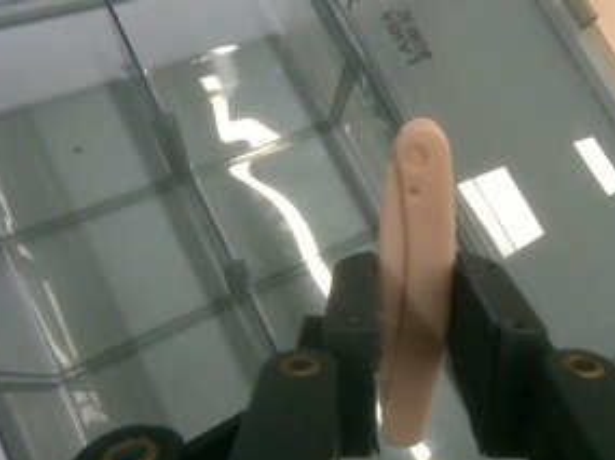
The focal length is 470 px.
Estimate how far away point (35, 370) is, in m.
0.15
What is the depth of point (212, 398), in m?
0.16
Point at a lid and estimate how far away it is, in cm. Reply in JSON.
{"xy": [549, 163], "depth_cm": 20.9}
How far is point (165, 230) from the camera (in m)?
0.17
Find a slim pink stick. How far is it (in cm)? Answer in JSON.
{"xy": [413, 268], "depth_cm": 8.6}
